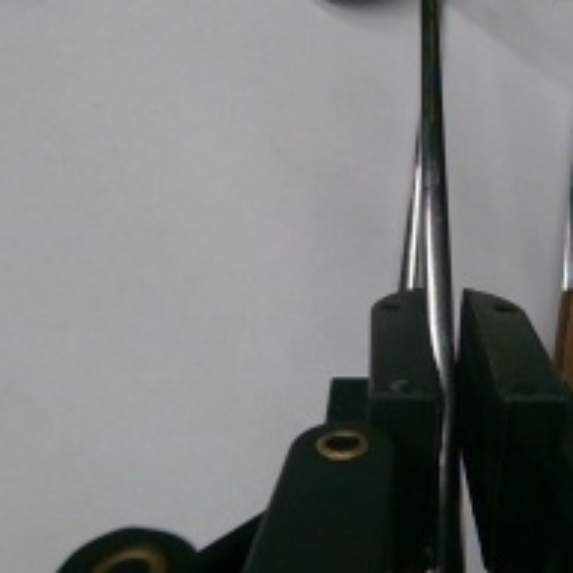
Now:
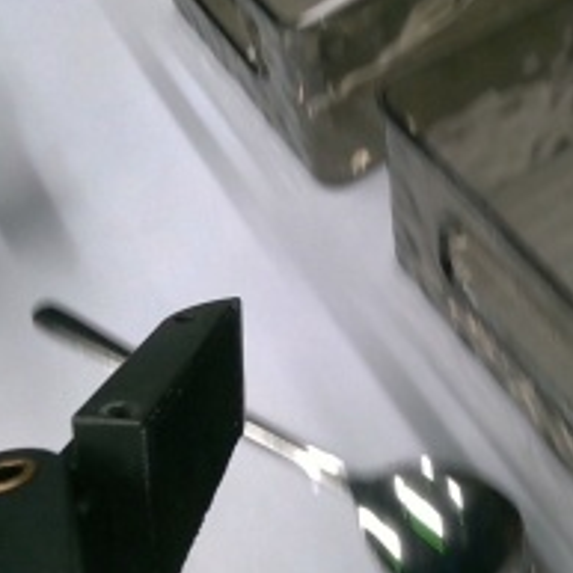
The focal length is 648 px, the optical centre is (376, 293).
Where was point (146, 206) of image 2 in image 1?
out of view
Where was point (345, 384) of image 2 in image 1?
out of view
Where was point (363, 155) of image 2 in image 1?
out of view
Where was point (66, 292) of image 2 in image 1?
out of view
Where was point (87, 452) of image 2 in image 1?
on the gripper
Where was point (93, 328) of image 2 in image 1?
out of view
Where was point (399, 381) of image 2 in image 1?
out of view
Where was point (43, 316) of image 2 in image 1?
out of view
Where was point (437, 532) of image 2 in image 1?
out of view
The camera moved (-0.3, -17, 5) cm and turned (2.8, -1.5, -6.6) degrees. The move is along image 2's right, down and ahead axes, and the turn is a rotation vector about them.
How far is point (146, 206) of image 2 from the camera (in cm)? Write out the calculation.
In image 1: out of view, so can't triangulate
Depth ≈ 25.5 cm
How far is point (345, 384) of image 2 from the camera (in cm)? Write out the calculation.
In image 1: out of view, so can't triangulate
Depth ≈ 21.0 cm
